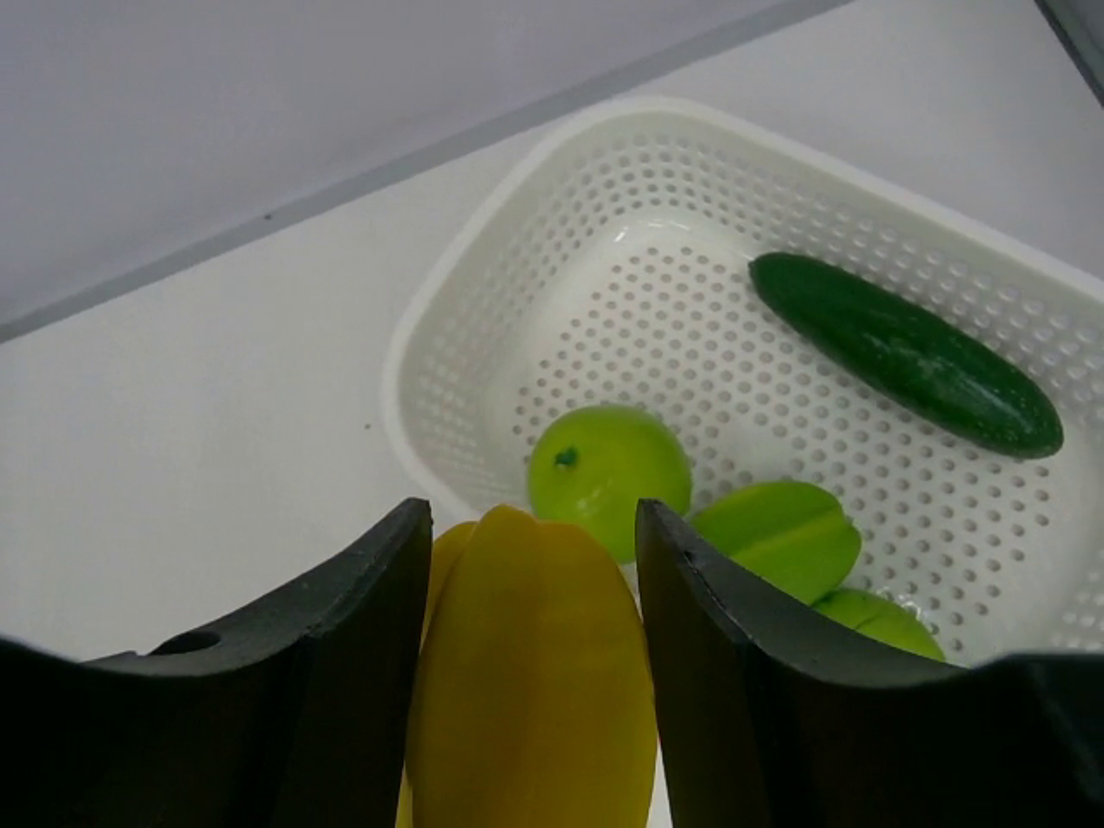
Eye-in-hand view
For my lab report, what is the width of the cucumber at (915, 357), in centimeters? approx. 4.3 cm
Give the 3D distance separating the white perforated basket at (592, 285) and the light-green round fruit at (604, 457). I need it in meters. approx. 0.149 m
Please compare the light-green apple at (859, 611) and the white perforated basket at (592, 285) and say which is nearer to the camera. the light-green apple
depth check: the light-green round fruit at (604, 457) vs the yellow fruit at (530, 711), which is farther the light-green round fruit
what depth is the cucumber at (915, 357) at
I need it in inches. approx. 12.6 in
